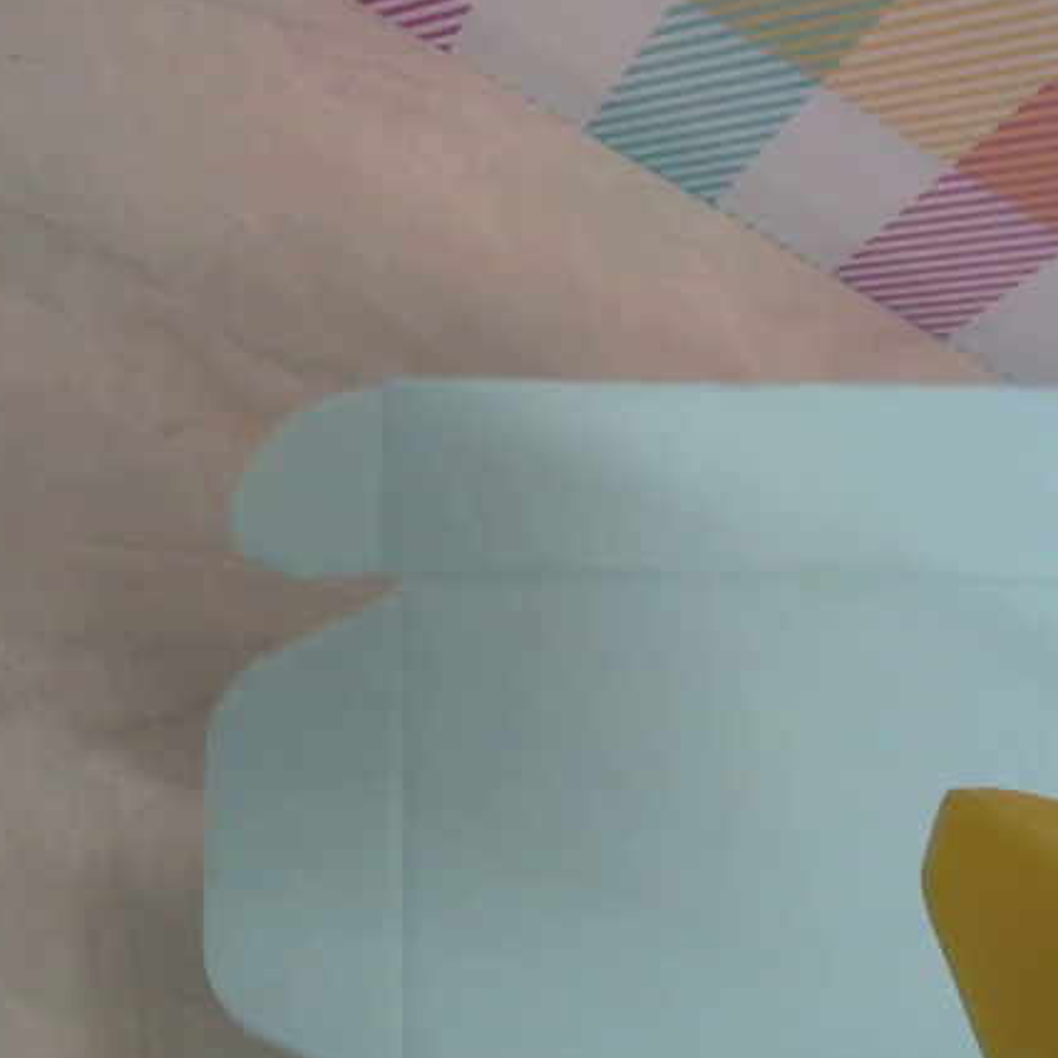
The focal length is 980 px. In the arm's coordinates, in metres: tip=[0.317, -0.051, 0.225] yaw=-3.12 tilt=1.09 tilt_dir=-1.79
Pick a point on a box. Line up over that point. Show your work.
Box: pixel (716, 721)
Going straight down, the gripper lands at: (95, 1012)
Gap right in the image ≈ 0.096 m
Gap up in the image ≈ 0.047 m
Image right, in the arm's axes = (cos(yaw), sin(yaw)) = (cos(-3.12), sin(-3.12)) = (-1.000, -0.022)
Image up, in the arm's axes = (-sin(yaw), cos(yaw)) = (0.022, -1.000)
Move = gap right × image right + gap up × image up = 0.096 × (-1.000, -0.022) + 0.047 × (0.022, -1.000) = (-0.095, -0.049) m
Goal = tip + move = (0.317, -0.051) + (-0.095, -0.049) = (0.222, -0.100) m
Distance to move = √((-0.095)² + (-0.049)²) = 0.107 m
Lined up before the move (within 0.02 m)? 0.107 ≥ 0.02, so no
